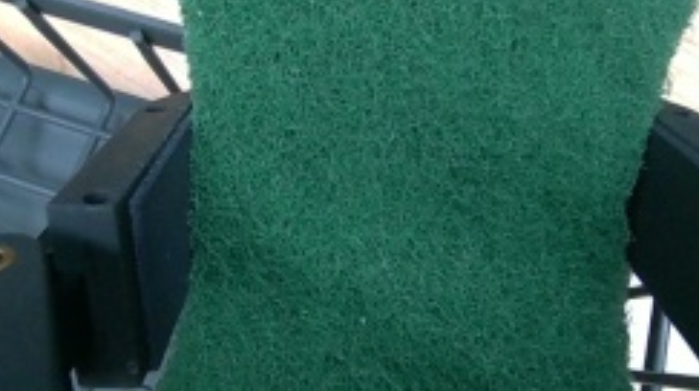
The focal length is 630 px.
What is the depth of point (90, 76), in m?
0.16
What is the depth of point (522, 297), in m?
0.08
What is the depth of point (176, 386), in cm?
8.0
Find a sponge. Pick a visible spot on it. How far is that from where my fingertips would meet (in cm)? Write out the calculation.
Where the fingertips would meet: at (408, 148), depth ~ 11.2 cm
Sponge: at (432, 30), depth ~ 7.9 cm
Forward = object depth - fingertip depth = 7.9 - 11.2 = -3.3 cm
Right of the fingertips ~ 0.1 cm
Down from the fingertips ~ -1.7 cm
Straight-line distance = sqrt(forward**2 + right**2 + down**2) = sqrt((-3.3)**2 + 0.1**2 + (-1.7)**2) = 3.7 cm
